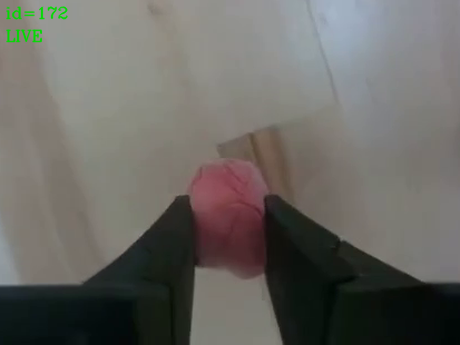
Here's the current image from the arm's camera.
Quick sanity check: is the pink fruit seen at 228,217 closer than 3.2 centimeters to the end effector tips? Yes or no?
yes
